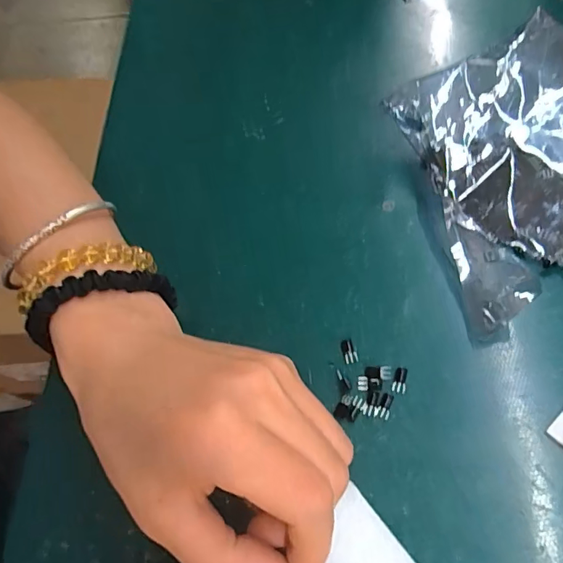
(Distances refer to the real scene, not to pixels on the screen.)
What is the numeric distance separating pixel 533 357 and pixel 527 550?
86 millimetres

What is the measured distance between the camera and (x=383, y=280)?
254 mm

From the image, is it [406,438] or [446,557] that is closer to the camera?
[446,557]

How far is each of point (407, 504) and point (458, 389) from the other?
58mm

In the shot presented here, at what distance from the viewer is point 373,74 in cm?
32.9

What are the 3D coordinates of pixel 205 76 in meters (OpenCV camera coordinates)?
(-0.052, -0.145, 0.351)

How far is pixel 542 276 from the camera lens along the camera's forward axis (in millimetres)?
238

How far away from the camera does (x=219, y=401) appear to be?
15.4cm

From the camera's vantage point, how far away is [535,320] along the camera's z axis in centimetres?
23.0

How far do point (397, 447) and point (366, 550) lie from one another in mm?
46

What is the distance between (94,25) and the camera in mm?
1640

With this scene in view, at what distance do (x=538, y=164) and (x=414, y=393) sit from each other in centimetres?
15.3

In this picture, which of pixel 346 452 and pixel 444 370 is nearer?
pixel 346 452

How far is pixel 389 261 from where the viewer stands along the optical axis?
0.261 m

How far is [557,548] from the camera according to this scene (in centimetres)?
18.6

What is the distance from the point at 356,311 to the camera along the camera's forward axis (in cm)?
24.9

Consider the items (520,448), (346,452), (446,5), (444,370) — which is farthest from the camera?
(446,5)

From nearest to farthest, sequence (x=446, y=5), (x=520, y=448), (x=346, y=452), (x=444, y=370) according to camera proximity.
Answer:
(x=346, y=452) < (x=520, y=448) < (x=444, y=370) < (x=446, y=5)

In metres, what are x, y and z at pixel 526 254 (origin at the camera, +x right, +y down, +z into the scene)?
(0.130, -0.014, 0.242)

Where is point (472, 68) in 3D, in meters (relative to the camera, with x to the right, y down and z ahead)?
(0.109, -0.121, 0.265)

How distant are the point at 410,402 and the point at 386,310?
49mm

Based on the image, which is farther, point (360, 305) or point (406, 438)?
point (360, 305)
